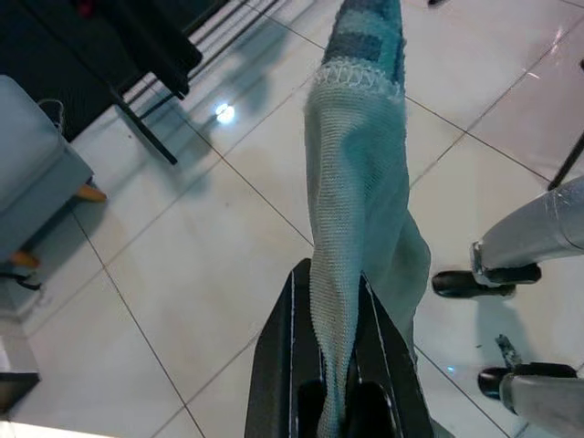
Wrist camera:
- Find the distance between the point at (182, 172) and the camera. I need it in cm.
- 123.1 cm
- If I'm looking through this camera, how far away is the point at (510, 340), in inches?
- 32.9 in
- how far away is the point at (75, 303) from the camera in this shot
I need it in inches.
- 43.8 in
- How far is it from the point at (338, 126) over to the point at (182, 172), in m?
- 1.230 m
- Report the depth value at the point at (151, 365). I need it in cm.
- 98.9 cm
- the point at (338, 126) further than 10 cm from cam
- No
